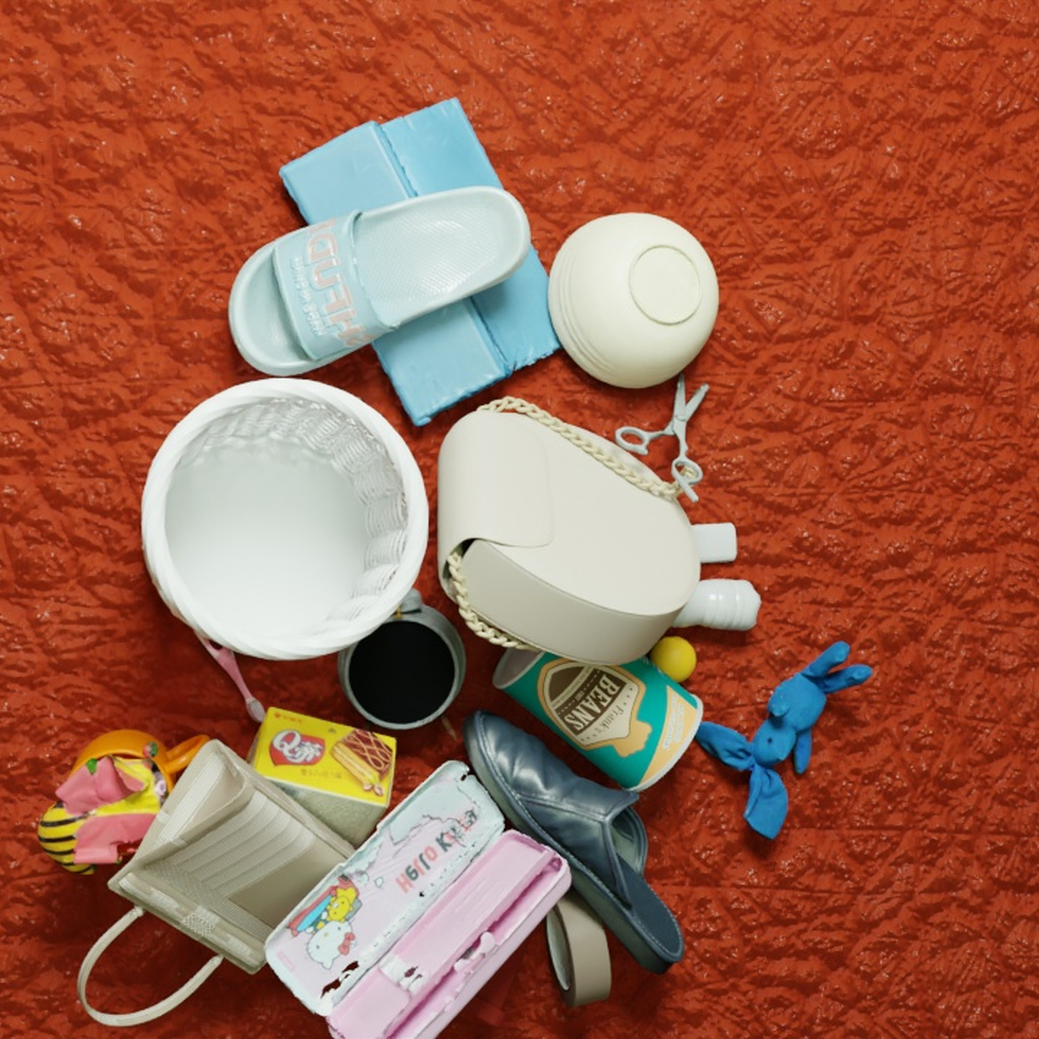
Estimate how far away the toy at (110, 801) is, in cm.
92.6
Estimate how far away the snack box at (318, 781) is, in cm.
103.1
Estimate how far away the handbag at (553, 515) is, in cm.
103.1
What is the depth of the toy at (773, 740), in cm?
115.7
